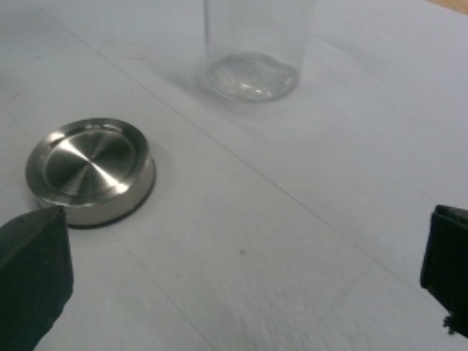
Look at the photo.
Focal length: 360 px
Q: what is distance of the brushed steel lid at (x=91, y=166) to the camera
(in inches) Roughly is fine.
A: 8 in.
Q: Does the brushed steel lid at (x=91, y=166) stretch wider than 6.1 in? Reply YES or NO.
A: NO.
